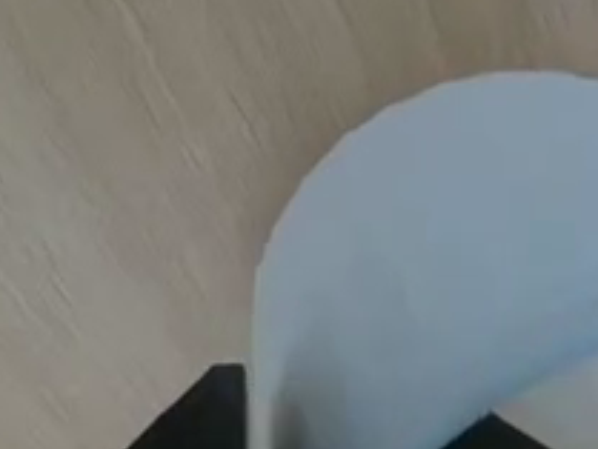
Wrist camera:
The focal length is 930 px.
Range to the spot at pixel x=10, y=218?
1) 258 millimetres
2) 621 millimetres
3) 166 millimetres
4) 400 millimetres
3) 166 millimetres
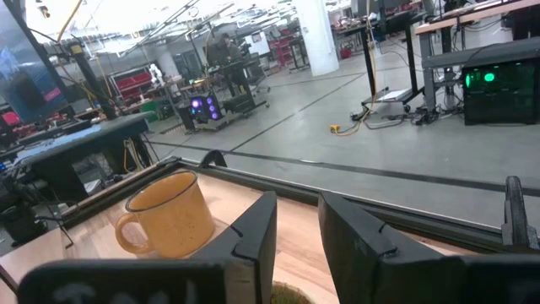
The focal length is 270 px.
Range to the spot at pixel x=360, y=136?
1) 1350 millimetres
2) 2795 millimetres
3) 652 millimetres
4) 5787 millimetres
2) 2795 millimetres
